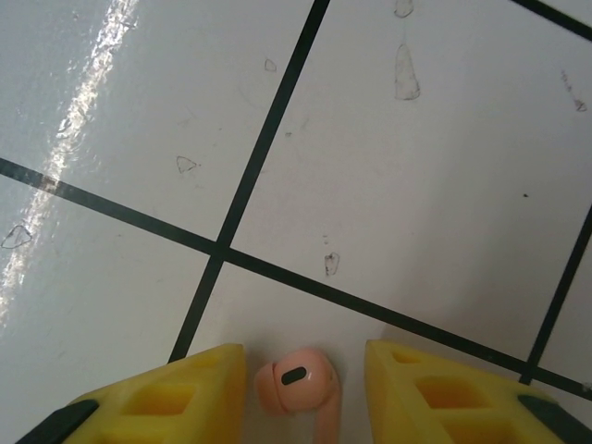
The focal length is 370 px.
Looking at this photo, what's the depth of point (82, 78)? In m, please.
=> Looks like 0.09 meters.
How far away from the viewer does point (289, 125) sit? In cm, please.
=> 10 centimeters, roughly.
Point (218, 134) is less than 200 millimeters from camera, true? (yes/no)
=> Yes
